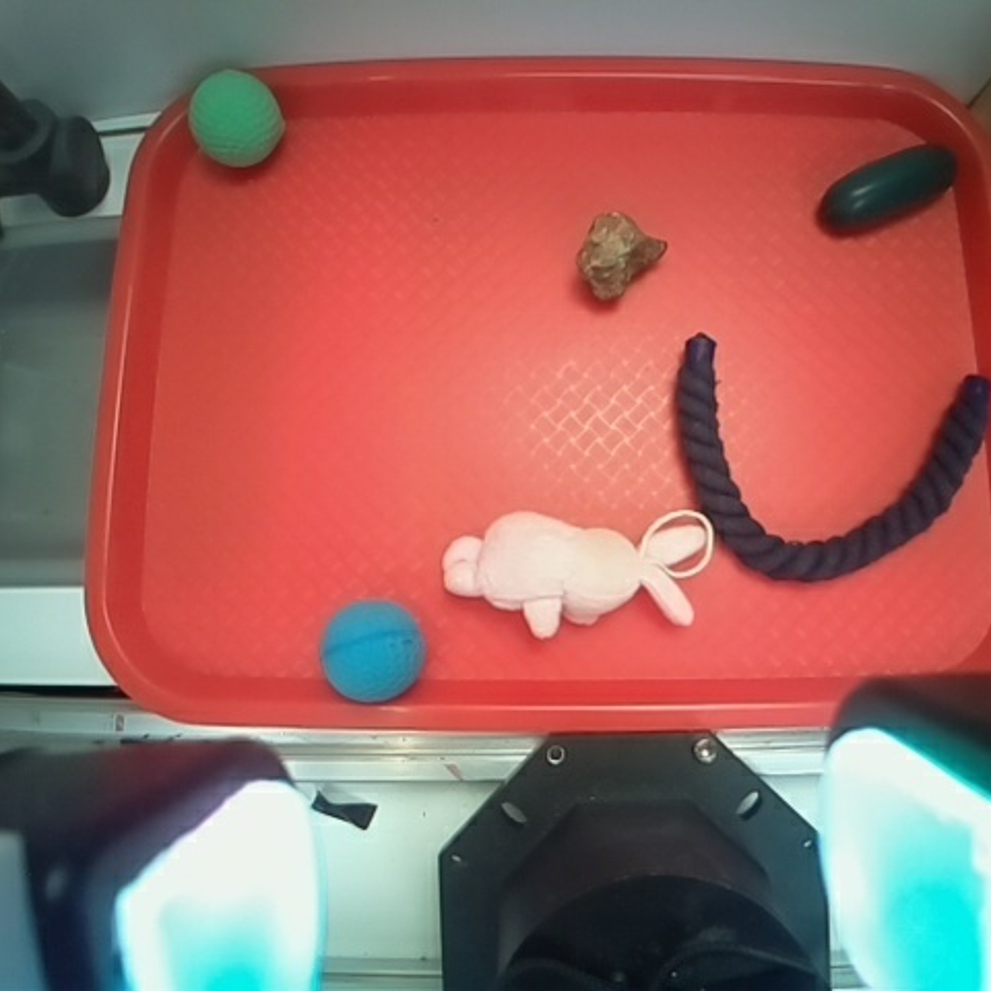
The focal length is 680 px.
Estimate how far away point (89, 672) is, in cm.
28.3
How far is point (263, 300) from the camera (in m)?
0.300
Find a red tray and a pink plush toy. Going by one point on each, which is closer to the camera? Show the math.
Red tray: at (364, 372), depth ≈ 29.8 cm
Pink plush toy: at (560, 572), depth ≈ 26.3 cm
Depths: 26.3 < 29.8
Closer: pink plush toy
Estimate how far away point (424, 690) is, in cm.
27.8
